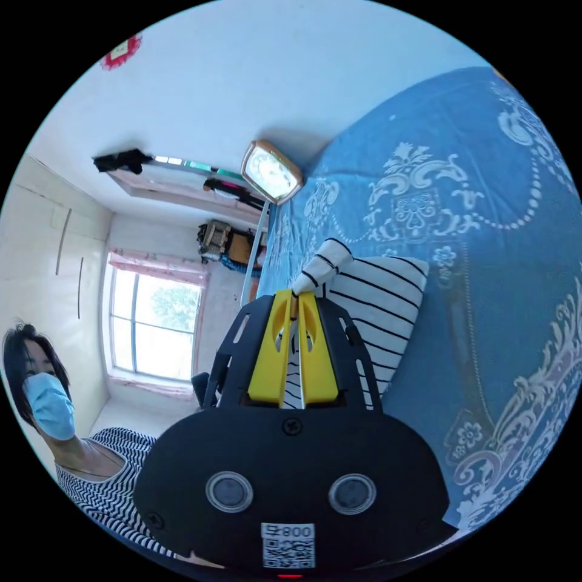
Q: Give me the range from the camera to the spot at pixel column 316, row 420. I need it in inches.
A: I'd say 1.8 in.
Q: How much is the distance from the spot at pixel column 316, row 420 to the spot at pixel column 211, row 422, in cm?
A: 3.5 cm
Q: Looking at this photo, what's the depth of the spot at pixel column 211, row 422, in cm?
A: It's about 4.4 cm away.
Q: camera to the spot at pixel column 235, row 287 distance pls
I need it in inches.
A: Around 169.1 in.
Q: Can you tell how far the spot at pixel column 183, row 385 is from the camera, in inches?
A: Approximately 158.5 in.
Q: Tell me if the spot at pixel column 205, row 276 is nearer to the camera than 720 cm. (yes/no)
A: Yes.
